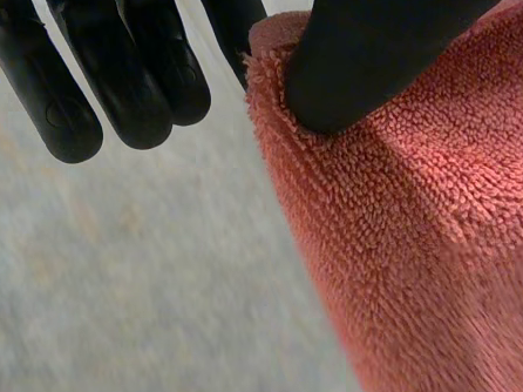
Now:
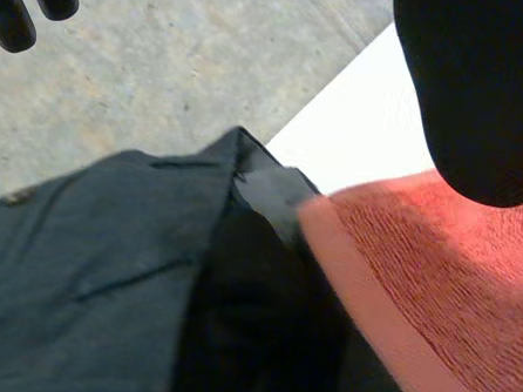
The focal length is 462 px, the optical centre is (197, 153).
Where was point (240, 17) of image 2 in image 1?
[316, 322]
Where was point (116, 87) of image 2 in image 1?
[209, 360]
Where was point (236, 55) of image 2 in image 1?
[307, 353]
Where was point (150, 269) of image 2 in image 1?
out of view
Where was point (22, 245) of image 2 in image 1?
out of view
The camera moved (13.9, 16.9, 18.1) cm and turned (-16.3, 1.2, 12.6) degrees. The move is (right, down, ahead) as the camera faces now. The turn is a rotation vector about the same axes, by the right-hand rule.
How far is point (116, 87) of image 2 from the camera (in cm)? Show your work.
Same point in image 1: (209, 360)
Lens distortion: small
Without the rotation = (209, 360) rotated by (16.3, -1.2, -12.6) degrees = (226, 212)
Shift in y = 212 - 87 = 125 px
Pixels from centre = 212 - 153 = 59 px
Depth = (focal length * move down - pixels from centre * move ahead) / shift = (462 * 16.9 - 59 * 18.1) / 125 = (7807.8 - 1067.9) / 125 = 6739.9 / 125 = 53.9 cm
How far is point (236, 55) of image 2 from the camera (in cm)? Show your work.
Same point in image 1: (307, 353)
Lens distortion: small
Without the rotation = (307, 353) rotated by (16.3, -1.2, -12.6) degrees = (314, 186)
Shift in y = 186 - 55 = 131 px
Pixels from centre = 186 - 153 = 33 px
Depth = (focal length * move down - pixels from centre * move ahead) / shift = (462 * 16.9 - 33 * 18.1) / 131 = (7807.8 - 597.3) / 131 = 7210.5 / 131 = 55.0 cm
